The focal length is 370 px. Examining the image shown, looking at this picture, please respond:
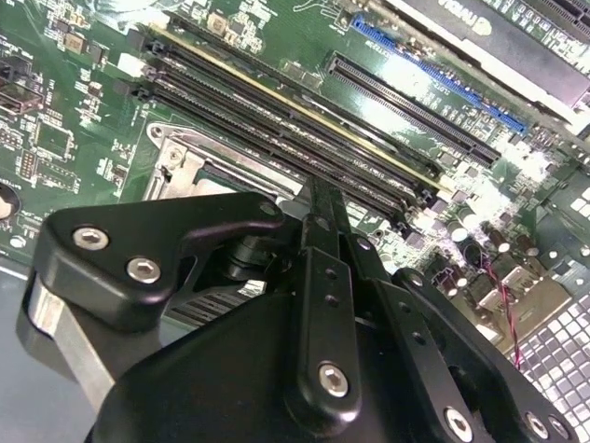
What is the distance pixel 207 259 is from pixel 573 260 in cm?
17.9

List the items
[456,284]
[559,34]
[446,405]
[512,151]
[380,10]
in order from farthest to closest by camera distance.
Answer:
[456,284], [512,151], [559,34], [380,10], [446,405]

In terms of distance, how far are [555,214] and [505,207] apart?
0.074 feet

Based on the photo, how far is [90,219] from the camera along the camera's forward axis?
0.07 meters

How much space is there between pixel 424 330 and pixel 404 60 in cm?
12.3

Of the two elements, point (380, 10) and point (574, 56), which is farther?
point (574, 56)

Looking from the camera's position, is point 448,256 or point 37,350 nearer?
point 37,350

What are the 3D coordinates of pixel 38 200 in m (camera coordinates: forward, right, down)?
(0.202, -0.142, -0.012)

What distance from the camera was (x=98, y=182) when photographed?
0.640 feet

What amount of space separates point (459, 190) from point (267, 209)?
0.12 meters

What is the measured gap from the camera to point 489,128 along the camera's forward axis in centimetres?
17.4

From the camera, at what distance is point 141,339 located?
69 mm

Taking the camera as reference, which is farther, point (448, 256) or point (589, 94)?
point (448, 256)

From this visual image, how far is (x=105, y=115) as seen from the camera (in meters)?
0.18

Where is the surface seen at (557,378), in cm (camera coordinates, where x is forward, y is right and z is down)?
(16.9, 12.1, 7.2)

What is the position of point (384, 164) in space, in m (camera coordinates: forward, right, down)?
(0.183, 0.044, -0.028)

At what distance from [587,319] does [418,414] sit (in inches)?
5.94

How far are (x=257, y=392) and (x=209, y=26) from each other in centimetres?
14.9

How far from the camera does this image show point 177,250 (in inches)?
3.14

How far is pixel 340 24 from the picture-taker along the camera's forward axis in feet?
0.51

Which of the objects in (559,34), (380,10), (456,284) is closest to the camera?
(380,10)

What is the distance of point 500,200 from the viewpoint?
0.19 metres

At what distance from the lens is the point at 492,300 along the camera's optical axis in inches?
8.13
